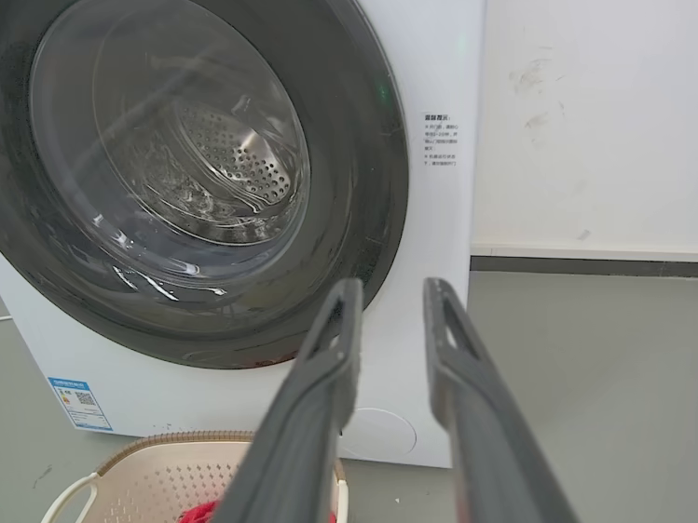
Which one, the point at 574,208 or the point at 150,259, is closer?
the point at 150,259

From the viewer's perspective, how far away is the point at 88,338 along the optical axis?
0.645m

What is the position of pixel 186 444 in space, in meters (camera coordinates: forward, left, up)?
(0.590, 0.204, -0.230)

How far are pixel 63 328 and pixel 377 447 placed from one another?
1.507ft

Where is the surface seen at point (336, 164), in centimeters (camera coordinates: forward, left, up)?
(41.7, 1.1, 8.7)

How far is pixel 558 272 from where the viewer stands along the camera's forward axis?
3.600 ft

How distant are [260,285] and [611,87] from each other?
0.804m

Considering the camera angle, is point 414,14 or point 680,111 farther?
point 680,111

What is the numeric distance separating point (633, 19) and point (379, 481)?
36.45 inches

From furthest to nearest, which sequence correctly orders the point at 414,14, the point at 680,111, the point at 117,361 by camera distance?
the point at 680,111 > the point at 117,361 > the point at 414,14

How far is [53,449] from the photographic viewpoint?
2.571 feet

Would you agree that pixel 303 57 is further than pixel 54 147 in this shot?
No

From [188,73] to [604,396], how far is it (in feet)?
2.602

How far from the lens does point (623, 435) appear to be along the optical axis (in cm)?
69.3

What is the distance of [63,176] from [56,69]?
0.117 metres

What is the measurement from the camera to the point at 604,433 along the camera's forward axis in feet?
2.308

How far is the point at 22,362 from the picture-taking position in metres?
0.995

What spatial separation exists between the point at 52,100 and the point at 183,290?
241 mm

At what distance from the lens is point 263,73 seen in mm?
458

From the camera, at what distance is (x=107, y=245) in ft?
1.863

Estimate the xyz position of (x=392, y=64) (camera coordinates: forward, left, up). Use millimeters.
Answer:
(387, -36, 165)

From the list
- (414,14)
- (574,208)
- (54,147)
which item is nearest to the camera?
(414,14)

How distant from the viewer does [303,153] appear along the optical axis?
0.449 metres
